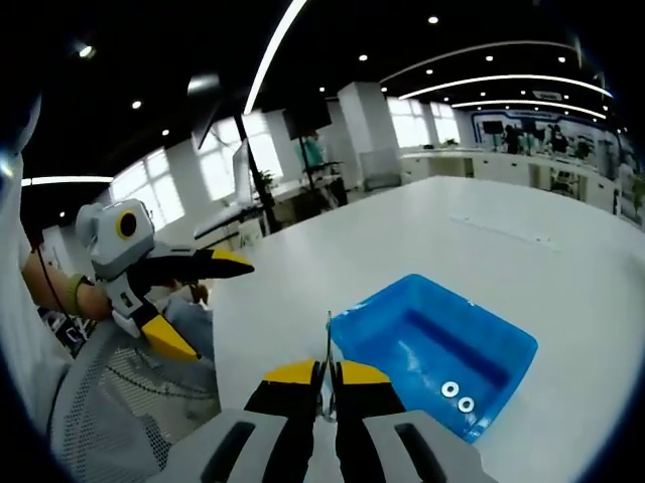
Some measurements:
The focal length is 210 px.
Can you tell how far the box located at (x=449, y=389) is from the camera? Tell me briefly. Maybe 0.14 m.
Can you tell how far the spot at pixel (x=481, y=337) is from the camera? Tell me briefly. Maybe 0.15 m.
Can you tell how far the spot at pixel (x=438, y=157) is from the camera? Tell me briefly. Maybe 2.63 m.
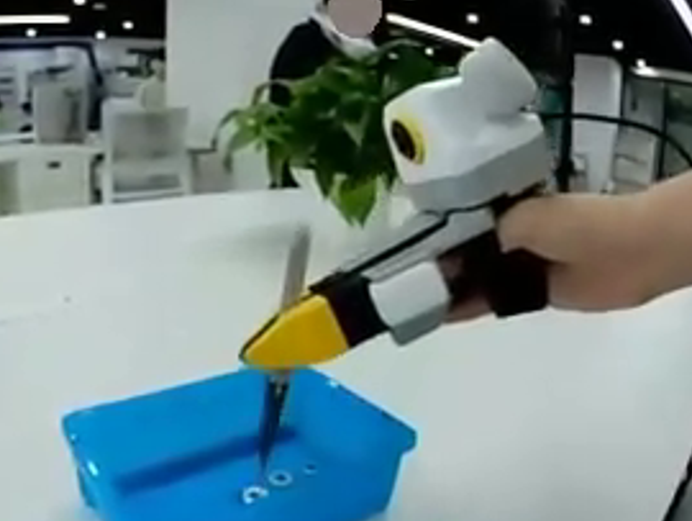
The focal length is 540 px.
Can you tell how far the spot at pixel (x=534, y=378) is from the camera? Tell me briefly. Maybe 0.49 m.
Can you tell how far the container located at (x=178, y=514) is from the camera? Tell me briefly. Maybe 0.27 m.
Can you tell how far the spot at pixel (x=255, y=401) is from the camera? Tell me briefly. Maybe 0.35 m.
